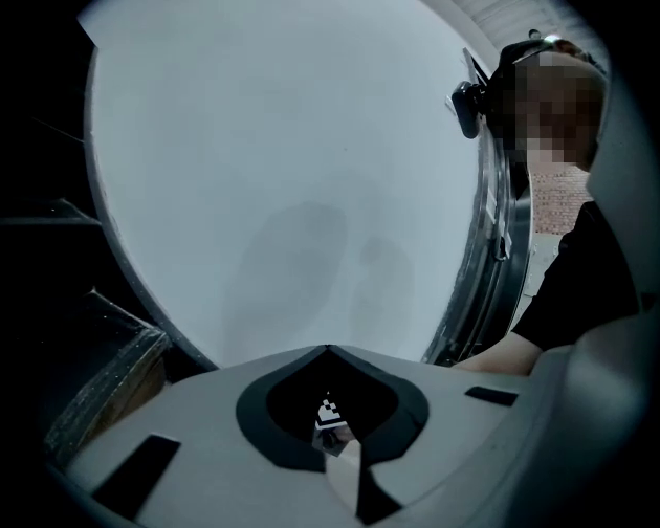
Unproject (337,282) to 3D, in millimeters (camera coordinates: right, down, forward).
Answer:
(19, 44, 374)

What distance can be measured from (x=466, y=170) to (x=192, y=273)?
3.334ft

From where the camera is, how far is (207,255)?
0.271 metres

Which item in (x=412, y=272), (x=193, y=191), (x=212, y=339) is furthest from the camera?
(x=412, y=272)

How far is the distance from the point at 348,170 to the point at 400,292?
369 millimetres

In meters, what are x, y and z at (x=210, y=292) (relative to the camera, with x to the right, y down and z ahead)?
(-0.248, 0.061, 0.281)

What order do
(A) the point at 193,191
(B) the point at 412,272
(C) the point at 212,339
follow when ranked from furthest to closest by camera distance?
(B) the point at 412,272
(C) the point at 212,339
(A) the point at 193,191

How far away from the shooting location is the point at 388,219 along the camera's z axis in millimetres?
395

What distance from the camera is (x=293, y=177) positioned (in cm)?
30.5

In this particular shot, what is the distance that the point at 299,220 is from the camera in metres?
0.324

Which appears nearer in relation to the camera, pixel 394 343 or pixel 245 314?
pixel 245 314

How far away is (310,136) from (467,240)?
706 millimetres

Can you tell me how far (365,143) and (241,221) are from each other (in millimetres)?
357

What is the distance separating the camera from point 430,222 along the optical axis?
0.450 meters

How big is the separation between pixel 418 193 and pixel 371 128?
234 millimetres

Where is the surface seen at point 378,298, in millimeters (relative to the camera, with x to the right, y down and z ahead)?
(134, 94, 421)

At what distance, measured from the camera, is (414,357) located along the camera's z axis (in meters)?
0.544

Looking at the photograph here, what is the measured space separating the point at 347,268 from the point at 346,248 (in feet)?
0.158

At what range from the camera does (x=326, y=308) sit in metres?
0.374

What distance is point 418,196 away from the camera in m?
0.421

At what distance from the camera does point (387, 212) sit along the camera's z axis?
0.390 m

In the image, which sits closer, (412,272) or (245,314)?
(245,314)

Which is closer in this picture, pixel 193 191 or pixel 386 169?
pixel 193 191
